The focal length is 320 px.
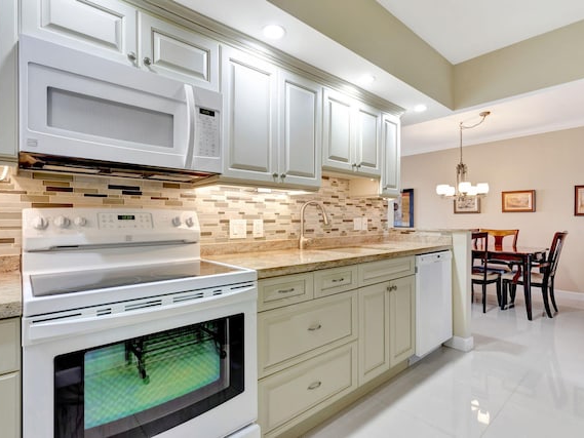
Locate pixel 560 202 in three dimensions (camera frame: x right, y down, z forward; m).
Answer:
(3.87, -0.24, 4.54)

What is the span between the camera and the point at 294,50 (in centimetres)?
192

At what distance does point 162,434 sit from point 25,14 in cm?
162

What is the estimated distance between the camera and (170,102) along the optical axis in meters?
1.47

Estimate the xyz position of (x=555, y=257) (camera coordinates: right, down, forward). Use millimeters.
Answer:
(3129, 462, 3745)

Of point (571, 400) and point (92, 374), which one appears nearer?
point (92, 374)

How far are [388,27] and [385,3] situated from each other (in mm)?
146

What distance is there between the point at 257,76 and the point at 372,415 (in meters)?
2.08

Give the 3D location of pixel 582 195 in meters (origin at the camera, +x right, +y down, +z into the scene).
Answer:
(4.01, -0.33, 4.35)

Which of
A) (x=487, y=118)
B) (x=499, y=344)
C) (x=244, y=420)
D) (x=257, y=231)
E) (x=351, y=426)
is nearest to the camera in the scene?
(x=244, y=420)

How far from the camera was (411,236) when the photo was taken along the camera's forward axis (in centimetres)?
309

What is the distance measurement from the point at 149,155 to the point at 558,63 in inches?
116

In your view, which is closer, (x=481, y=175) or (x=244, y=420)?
(x=244, y=420)

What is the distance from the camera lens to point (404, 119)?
3228 millimetres

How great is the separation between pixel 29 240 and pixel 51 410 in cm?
73

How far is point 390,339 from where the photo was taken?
216 cm

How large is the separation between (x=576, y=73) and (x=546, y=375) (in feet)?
7.22

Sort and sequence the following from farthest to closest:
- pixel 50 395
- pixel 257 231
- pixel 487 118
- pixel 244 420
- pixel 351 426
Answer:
pixel 487 118 > pixel 257 231 > pixel 351 426 > pixel 244 420 > pixel 50 395

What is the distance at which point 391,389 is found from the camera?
2147 millimetres

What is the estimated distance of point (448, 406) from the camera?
1943mm

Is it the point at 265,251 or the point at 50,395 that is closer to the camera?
the point at 50,395

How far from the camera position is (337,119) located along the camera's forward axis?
232 centimetres

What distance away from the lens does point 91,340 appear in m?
1.04
